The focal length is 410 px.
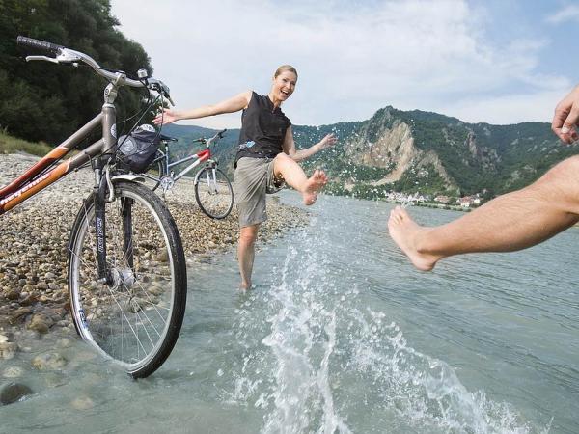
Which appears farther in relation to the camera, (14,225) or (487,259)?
(487,259)

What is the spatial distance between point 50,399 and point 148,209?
1.20 metres

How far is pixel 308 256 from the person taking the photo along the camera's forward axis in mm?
8516

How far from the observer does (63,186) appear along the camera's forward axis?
10422 millimetres

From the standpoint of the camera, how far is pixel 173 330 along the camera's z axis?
7.89 feet

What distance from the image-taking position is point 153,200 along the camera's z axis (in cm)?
259

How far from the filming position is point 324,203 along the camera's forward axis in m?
42.8

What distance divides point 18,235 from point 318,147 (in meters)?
3.96

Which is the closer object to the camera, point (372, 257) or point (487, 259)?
point (372, 257)

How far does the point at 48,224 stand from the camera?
605cm

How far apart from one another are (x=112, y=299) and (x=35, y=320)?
56cm

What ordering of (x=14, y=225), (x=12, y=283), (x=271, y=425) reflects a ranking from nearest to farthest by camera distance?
(x=271, y=425) → (x=12, y=283) → (x=14, y=225)

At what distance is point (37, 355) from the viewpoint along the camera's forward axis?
270 cm

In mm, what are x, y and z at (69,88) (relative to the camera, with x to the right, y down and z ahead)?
(-14493, -8504, 26844)

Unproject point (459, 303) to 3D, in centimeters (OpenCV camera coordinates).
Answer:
(254, 129, 607)

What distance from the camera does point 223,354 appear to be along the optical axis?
3.09m

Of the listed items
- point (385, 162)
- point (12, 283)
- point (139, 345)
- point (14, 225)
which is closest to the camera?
point (139, 345)

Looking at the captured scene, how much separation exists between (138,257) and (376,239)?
9.83 m

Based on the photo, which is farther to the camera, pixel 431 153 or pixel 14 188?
pixel 431 153

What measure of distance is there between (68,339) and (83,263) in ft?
1.96

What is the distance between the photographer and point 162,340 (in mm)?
2455

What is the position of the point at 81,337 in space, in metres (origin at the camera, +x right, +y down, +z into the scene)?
(-1.56, 0.90, 3.05)

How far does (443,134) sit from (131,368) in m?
72.4
